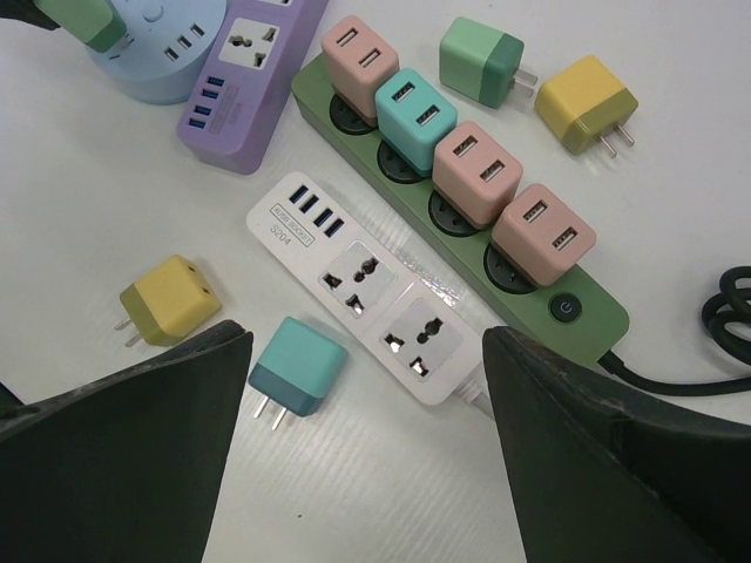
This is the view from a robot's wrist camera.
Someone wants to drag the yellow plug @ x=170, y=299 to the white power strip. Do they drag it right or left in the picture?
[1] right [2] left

1

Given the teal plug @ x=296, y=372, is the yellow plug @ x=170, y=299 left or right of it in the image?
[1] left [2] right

1

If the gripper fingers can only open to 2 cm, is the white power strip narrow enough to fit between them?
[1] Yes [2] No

2

